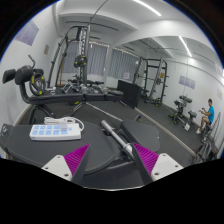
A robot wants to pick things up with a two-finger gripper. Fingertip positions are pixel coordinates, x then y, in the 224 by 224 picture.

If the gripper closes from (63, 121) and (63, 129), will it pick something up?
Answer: Yes

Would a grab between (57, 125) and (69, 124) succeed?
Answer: Yes

